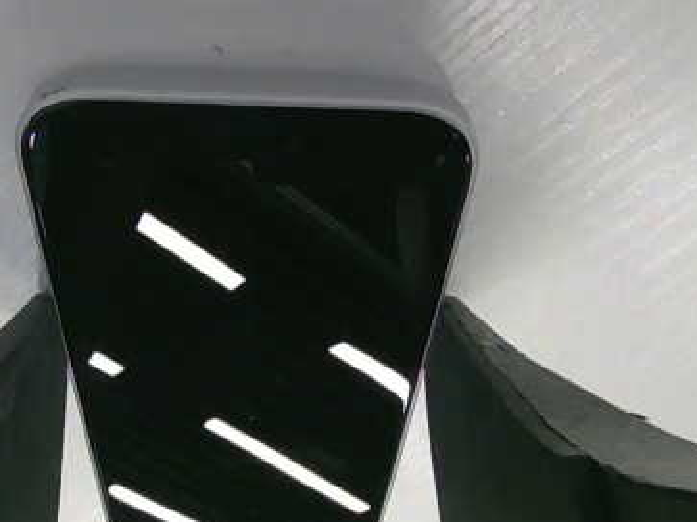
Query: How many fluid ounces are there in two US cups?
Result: There are 16 US fluid ounces in two US cups.
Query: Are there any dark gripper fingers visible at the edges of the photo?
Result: Yes, dark gripper fingers are visible on the left and right sides.
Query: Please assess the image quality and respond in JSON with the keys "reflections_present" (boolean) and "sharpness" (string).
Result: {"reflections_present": true, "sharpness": "slightly soft"}
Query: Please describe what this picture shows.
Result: The picture shows a smartphone with a dark, glossy screen lying on a pale, shiny surface between two dark gripper fingers.
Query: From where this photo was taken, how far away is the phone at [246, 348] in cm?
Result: approx. 14.3 cm
